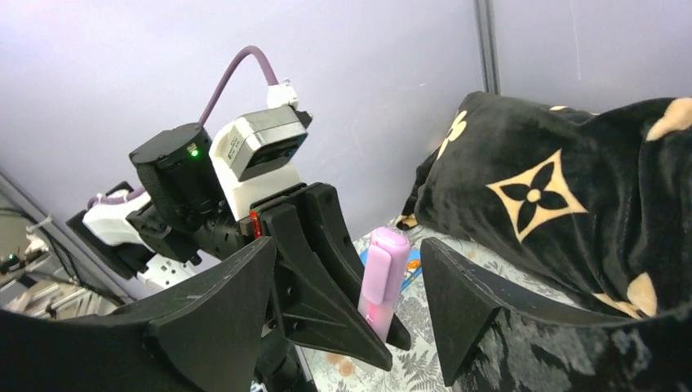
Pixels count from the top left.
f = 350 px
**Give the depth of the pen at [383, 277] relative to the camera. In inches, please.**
Maybe 7.6 inches.

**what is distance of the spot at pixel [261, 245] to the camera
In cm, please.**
About 13.0 centimeters from the camera.

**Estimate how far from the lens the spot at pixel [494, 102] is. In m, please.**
It's roughly 0.708 meters from the lens.

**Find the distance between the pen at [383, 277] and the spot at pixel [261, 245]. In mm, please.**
It's about 86 millimeters.

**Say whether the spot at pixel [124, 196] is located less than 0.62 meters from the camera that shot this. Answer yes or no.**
yes

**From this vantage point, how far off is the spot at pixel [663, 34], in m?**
Maybe 0.553 meters.

